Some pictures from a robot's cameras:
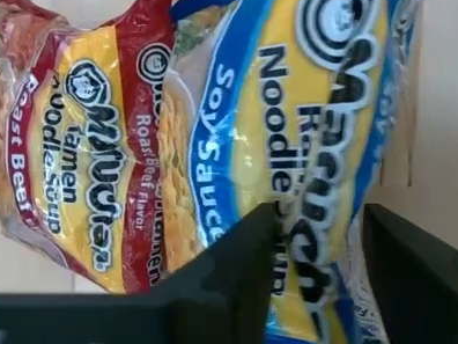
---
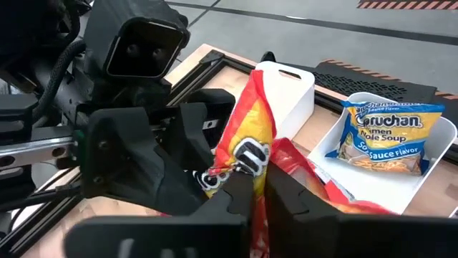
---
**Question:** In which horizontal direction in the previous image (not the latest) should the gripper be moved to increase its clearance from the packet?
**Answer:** right

